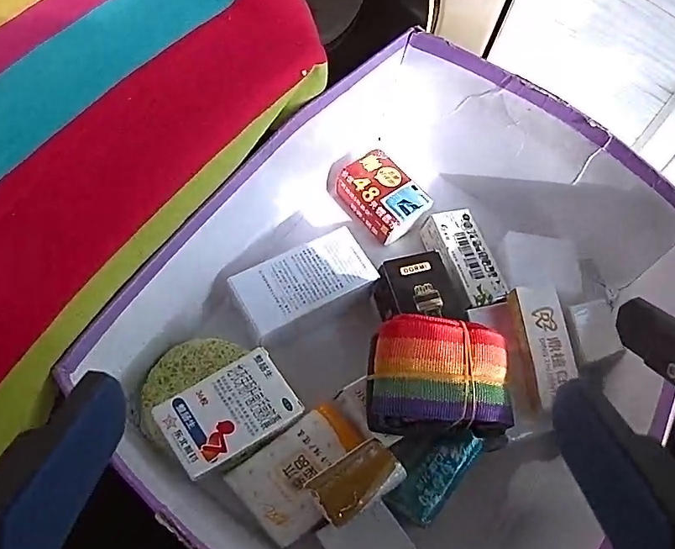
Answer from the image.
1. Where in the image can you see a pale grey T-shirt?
Not in frame
2. At what distance from the camera does pixel [611, 61] appear (centimetres)? Number only.
47.0
3. Looking at this photo, what's the depth of the rainbow strap roll (centimetres)? Number only.
24.8
4. Now determine: pixel [254, 282] or pixel [165, 45], which is farther from the camera?
pixel [254, 282]
5. please estimate depth for the purple-edged box at [535, 98]
Report lengths in centimetres. Number only.
30.3
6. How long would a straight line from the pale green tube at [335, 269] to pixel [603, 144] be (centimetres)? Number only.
Not in this picture
